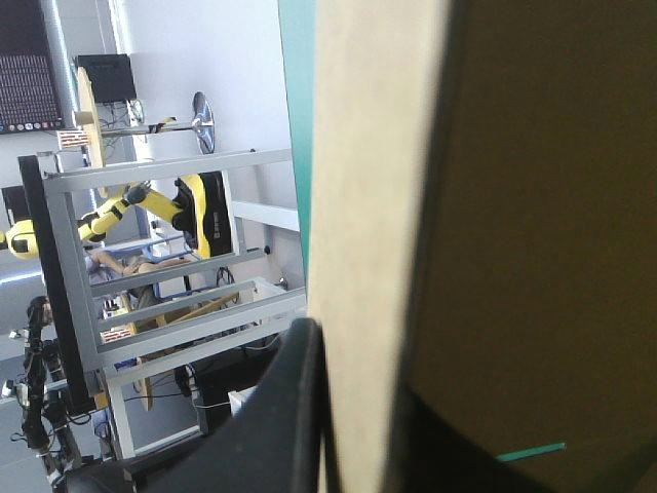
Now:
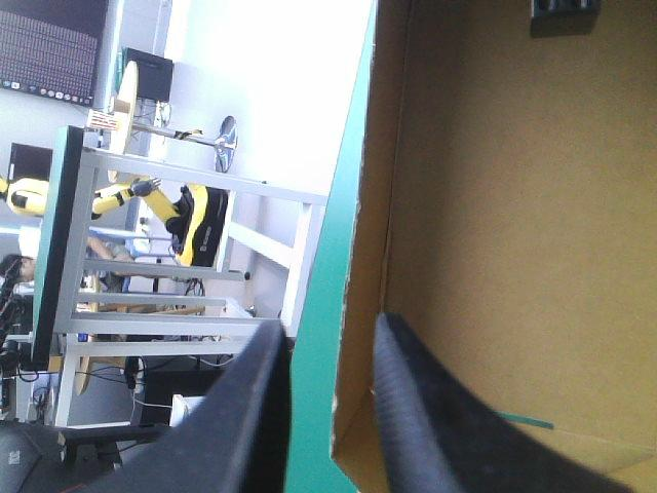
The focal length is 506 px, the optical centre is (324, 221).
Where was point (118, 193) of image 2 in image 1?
[113, 207]
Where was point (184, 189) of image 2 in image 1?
[178, 182]
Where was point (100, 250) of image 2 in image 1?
[119, 267]
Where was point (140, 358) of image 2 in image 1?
[187, 366]
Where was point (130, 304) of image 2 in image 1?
[166, 312]
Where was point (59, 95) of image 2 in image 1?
[28, 126]
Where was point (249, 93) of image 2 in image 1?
[209, 63]
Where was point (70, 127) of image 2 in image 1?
[20, 159]
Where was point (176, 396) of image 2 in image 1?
[230, 394]
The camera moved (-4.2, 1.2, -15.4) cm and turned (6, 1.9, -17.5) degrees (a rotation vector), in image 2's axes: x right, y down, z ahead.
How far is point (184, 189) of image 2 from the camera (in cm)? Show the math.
In image 1: (178, 182)
Lens distortion: small
Corrected for the turn = (178, 182) rotated by (-6, -1.9, 17.5) degrees = (172, 189)
Shift in x = 172 − 184 = -12 px
Pixels from centre = 172 − 324 = -152 px
Depth = (focal length × move right − pixels from centre × move ahead) / shift = (506 × (-4.2) − (-152) × (-15.4)) / (-12) = (-2125.2 − 2340.8) / (-12) = -4466 / (-12) = 372.2 cm
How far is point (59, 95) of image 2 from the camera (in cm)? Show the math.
In image 1: (28, 126)
Lens distortion: small
Corrected for the turn = (28, 126) rotated by (-6, -1.9, 17.5) degrees = (47, 92)
Shift in x = 47 − 59 = -12 px
Pixels from centre = 47 − 324 = -277 px
Depth = (focal length × move right − pixels from centre × move ahead) / shift = (506 × (-4.2) − (-277) × (-15.4)) / (-12) = (-2125.2 − 4265.8) / (-12) = -6391 / (-12) = 532.6 cm
